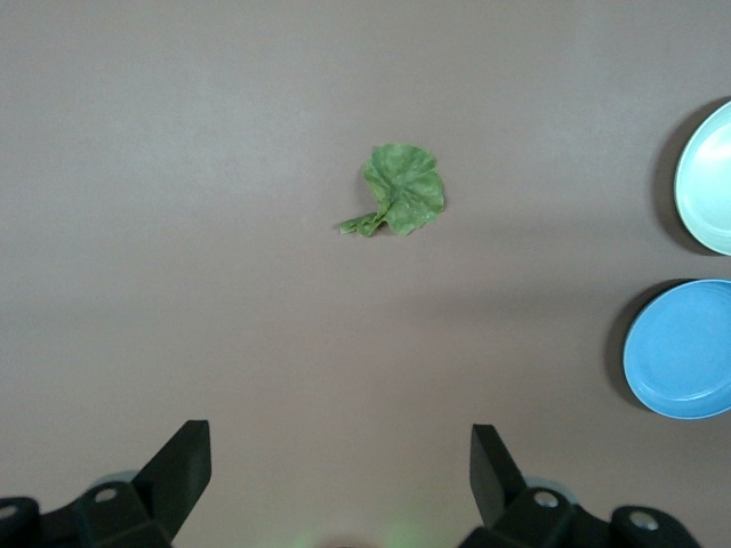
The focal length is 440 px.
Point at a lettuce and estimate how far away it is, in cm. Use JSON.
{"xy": [400, 190], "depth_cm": 55.9}
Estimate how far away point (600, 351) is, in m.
0.60
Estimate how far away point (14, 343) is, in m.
0.61
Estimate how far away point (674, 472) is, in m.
0.64
